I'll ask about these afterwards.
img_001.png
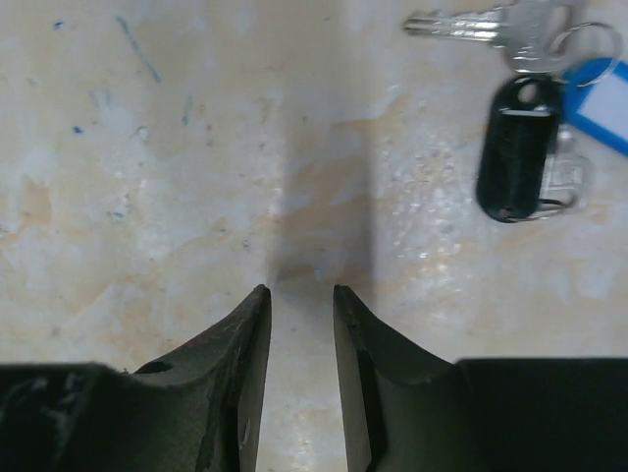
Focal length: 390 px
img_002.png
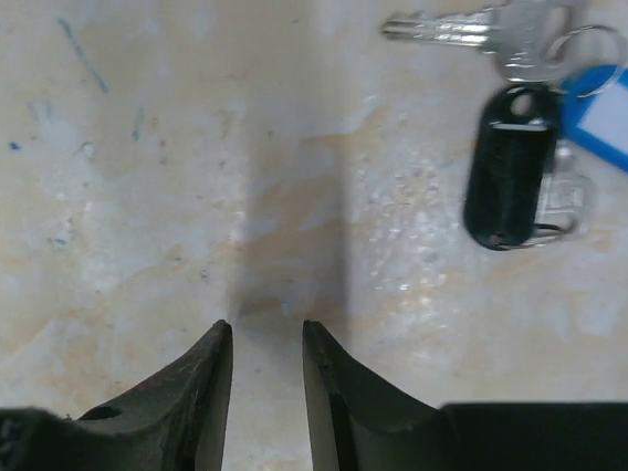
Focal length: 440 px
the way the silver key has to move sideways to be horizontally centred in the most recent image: left.
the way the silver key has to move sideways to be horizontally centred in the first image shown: left.
